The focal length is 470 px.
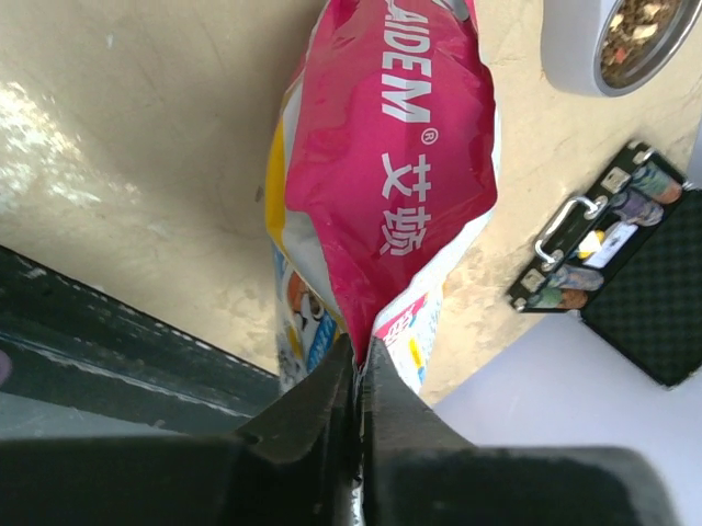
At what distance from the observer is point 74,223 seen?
1.083 ft

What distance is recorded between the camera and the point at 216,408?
1.778 ft

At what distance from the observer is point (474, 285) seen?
0.669 m

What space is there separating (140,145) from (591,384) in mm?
833

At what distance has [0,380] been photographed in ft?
1.236

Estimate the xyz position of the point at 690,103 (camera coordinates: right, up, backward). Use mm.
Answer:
(483, 227, -631)

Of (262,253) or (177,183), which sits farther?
(262,253)

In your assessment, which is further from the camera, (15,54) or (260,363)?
(260,363)

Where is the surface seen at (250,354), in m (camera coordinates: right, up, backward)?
(-0.108, -0.100, -0.520)

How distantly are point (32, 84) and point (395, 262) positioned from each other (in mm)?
243

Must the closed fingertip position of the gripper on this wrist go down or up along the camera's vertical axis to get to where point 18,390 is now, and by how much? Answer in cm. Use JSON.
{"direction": "down", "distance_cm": 7.6}

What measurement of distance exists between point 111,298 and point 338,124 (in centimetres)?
30.2

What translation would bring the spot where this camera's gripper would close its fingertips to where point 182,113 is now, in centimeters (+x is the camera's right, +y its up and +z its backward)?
(-11.3, 12.3, -16.8)

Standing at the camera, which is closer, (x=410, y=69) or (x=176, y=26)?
(x=410, y=69)

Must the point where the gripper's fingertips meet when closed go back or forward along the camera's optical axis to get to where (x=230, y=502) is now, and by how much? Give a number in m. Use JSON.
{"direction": "back", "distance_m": 0.111}

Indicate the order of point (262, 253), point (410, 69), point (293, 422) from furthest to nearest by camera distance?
point (262, 253) > point (410, 69) > point (293, 422)

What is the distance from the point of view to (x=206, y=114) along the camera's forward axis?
1.060 ft

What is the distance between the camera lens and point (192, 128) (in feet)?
1.069

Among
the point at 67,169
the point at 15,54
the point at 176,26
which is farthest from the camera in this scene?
the point at 67,169

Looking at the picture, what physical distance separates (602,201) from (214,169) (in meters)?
0.523

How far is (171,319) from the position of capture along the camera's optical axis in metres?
0.431

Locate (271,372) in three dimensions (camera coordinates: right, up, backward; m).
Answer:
(-0.092, -0.128, -0.561)

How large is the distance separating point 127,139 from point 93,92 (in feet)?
0.112

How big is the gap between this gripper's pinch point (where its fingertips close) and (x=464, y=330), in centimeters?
64.0

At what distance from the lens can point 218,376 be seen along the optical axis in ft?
1.679

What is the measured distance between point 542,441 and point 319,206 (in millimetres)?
839

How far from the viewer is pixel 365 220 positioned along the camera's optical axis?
0.489 ft
